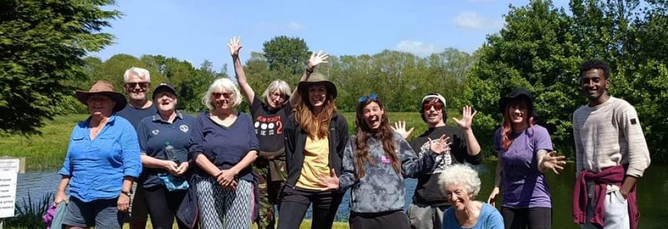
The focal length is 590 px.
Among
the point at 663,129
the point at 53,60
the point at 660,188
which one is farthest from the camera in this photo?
the point at 663,129

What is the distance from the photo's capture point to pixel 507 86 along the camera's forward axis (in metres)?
33.5

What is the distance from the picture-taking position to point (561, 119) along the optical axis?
105 ft

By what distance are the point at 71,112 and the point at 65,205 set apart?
7.59 m

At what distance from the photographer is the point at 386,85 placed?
51.7 metres

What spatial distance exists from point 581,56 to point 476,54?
25158mm

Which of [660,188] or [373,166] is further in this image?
[660,188]

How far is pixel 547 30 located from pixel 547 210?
3079 centimetres

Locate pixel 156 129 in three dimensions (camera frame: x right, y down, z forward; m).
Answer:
(-1.50, 0.13, 4.97)

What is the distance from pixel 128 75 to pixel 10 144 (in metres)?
25.1

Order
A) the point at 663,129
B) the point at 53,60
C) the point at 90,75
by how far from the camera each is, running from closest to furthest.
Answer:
1. the point at 53,60
2. the point at 90,75
3. the point at 663,129

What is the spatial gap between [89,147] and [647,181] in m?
22.3

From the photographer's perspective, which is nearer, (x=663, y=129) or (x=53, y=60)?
(x=53, y=60)

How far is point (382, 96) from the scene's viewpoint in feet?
165

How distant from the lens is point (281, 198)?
4812 mm

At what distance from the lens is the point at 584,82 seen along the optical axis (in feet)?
14.3

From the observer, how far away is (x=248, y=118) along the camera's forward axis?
16.2 feet

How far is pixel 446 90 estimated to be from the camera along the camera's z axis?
167 feet

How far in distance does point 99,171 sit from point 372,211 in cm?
220

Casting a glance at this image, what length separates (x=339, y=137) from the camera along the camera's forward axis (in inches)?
187

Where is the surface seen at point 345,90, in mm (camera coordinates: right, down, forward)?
(1047, -2180, 53781)

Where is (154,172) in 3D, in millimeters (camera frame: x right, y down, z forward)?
(-1515, 488, 4953)

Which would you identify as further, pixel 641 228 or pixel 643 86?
pixel 643 86
